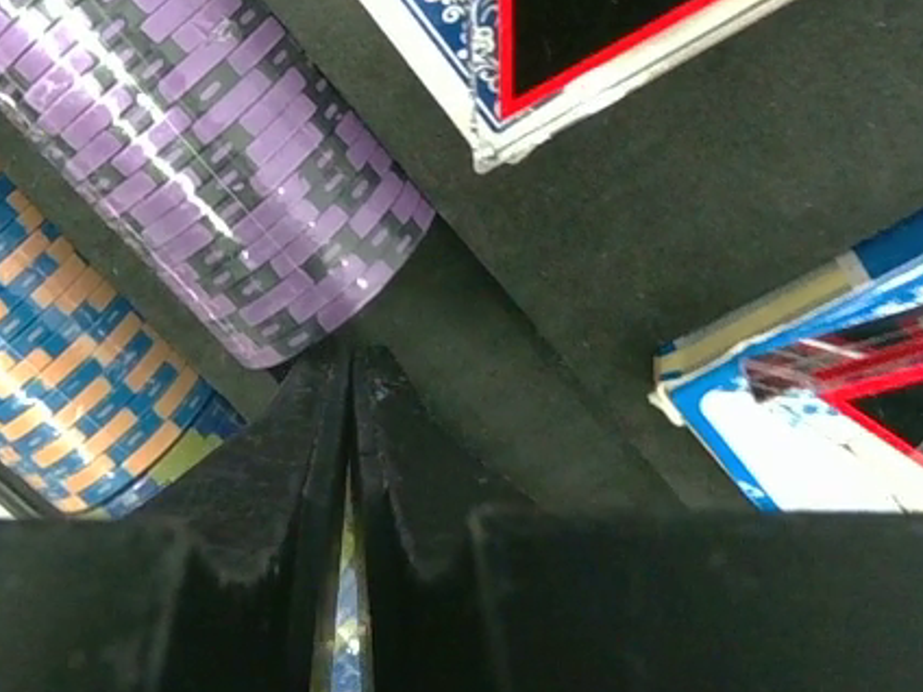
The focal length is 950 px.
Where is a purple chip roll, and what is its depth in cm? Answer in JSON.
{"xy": [99, 18], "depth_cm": 11.6}
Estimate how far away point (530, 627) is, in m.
0.031
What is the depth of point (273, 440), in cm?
9.9
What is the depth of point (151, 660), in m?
0.031
